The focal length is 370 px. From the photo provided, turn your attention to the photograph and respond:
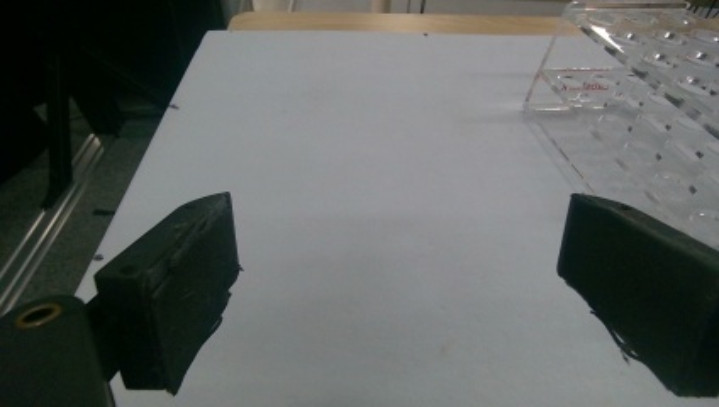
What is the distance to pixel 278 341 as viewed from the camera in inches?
5.80

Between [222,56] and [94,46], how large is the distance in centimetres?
102.2

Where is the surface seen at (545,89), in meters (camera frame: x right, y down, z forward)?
(0.142, -0.088, 0.280)

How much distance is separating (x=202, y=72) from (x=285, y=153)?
0.401 ft

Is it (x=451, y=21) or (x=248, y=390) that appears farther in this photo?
(x=451, y=21)

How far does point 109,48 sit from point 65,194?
44.4cm

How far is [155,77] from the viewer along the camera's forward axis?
1.191 meters

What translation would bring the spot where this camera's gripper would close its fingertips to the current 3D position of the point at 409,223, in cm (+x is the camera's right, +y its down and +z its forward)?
(1.6, 0.8, 8.2)

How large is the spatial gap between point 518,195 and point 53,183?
4.135 ft

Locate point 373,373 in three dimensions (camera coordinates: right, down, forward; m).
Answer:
(0.005, 0.065, 0.141)

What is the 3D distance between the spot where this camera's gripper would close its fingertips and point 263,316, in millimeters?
80

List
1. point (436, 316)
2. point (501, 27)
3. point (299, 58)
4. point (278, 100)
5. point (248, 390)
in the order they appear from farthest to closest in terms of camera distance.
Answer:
1. point (501, 27)
2. point (299, 58)
3. point (278, 100)
4. point (436, 316)
5. point (248, 390)

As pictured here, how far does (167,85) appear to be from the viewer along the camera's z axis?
122.7 cm

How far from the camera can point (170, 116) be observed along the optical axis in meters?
0.247

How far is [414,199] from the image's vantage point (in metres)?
0.205

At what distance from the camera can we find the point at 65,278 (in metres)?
0.898

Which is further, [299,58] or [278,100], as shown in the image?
[299,58]

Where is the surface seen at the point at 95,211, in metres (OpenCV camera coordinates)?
(-0.750, 0.021, 1.039)

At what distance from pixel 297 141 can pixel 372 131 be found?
49 mm

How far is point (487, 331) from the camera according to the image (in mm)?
155

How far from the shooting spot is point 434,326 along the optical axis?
155 millimetres

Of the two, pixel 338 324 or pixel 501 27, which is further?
pixel 501 27

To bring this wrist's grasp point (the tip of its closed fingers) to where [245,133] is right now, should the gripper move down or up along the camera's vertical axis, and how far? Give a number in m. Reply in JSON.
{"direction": "up", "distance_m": 0.047}

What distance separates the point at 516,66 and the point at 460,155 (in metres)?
0.139

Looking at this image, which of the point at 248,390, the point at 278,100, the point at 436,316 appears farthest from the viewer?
the point at 278,100

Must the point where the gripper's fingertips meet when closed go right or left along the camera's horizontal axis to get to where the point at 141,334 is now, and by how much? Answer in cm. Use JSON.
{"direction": "left", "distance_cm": 4.6}

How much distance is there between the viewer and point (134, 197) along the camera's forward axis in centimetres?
19.6
